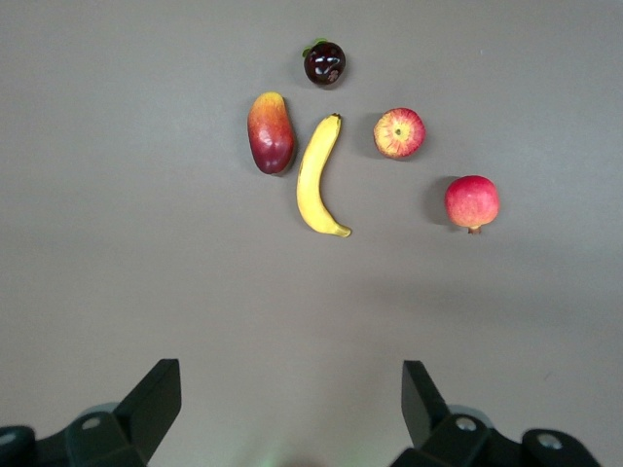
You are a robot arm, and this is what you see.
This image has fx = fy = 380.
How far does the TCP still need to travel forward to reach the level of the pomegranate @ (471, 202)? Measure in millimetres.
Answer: 377 millimetres.
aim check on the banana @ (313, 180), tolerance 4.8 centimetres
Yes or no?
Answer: No.
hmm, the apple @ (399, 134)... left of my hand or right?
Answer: Right.
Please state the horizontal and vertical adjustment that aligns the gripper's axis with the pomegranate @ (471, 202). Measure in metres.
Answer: Right by 0.232 metres, then up by 0.079 metres.
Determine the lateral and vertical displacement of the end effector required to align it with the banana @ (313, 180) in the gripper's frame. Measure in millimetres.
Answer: Right by 8 millimetres, then up by 113 millimetres.
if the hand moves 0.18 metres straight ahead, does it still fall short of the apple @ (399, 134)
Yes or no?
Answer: Yes.
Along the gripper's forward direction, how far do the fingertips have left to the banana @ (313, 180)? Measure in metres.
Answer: 0.427 metres.
